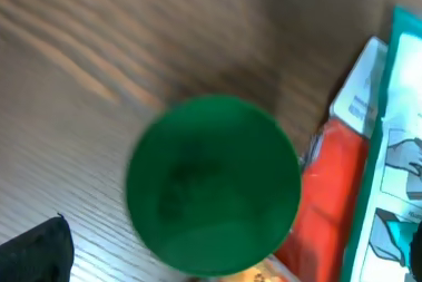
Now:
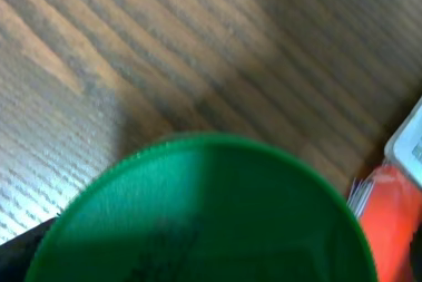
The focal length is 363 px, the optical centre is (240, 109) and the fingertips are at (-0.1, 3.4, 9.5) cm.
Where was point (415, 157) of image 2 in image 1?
[351, 113]
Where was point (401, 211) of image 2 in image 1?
[343, 148]
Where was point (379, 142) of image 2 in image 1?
[325, 108]
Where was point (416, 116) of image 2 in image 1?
[347, 85]
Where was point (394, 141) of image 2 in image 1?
[334, 103]
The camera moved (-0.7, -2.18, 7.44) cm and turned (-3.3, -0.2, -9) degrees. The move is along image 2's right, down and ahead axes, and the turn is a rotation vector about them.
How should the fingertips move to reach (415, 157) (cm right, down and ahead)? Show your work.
Match in image 1: (351, 113)
Lens distortion: small
Without the rotation = (351, 113) rotated by (3.3, 0.2, 9) degrees = (352, 110)
Parallax in x = 352 − 415 = -63 px
Pixels from centre = 352 − 240 = 112 px
Depth = (focal length × move right − pixels from centre × move ahead) / parallax = (363 × (-0.7) − 112 × 7.44) / (-63) = (-254.1 − 833.28) / (-63) = -1087.38 / (-63) = 17.3 cm
Right of the camera = (x − centre x) × depth / focal length = (415 − 240) × 17.3 / 363 = 8.3 cm
Down from the camera = (y − centre y) × depth / focal length = (157 − 109) × 17.3 / 363 = 2.3 cm
Offset = (right, down, depth) − fingertips = (8.3, 2.3, 17.3) − (-0.1, 3.4, 9.5) = (8.4, -1.1, 7.8) cm
Would the fingertips close on that exact spot? no
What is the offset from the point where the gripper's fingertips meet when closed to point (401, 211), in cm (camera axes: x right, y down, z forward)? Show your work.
Match in image 1: (343, 148)
Lens distortion: small
Without the rotation = (343, 148) rotated by (3.3, 0.2, 9) degrees = (338, 143)
Parallax in y = 143 − 211 = -68 px
Pixels from centre = 143 − 109 = 34 px
Depth = (focal length × move down − pixels from centre × move ahead) / parallax = (363 × (-2.18) − 34 × 7.44) / (-68) = (-791.34 − 252.96) / (-68) = -1044.3 / (-68) = 15.4 cm
Right of the camera = (x − centre x) × depth / focal length = (401 − 240) × 15.4 / 363 = 6.8 cm
Down from the camera = (y − centre y) × depth / focal length = (211 − 109) × 15.4 / 363 = 4.3 cm
Offset = (right, down, depth) − fingertips = (6.8, 4.3, 15.4) − (-0.1, 3.4, 9.5) = (6.9, 0.9, 5.9) cm
Would the fingertips close on that exact spot? no
